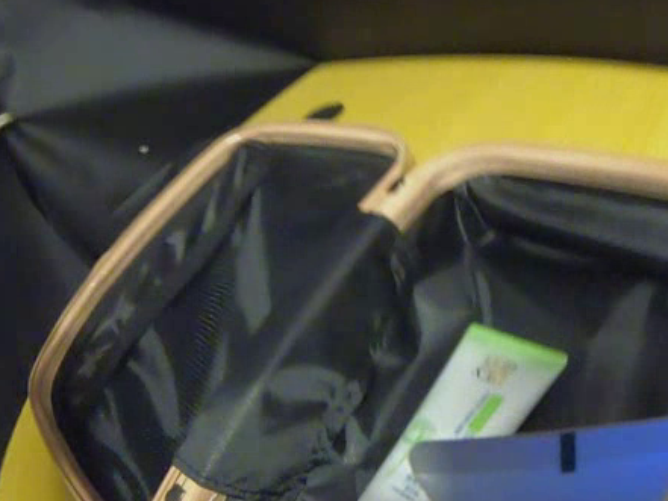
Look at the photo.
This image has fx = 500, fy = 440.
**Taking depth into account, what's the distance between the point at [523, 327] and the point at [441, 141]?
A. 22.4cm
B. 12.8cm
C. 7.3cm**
A.

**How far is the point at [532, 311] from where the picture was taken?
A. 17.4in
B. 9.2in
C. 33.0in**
B.

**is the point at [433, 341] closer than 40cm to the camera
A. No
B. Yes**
B.

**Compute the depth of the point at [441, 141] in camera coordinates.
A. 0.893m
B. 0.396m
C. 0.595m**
B.

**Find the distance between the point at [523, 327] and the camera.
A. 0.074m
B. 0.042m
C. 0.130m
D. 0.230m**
D.

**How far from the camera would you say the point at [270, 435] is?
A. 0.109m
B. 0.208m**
B.

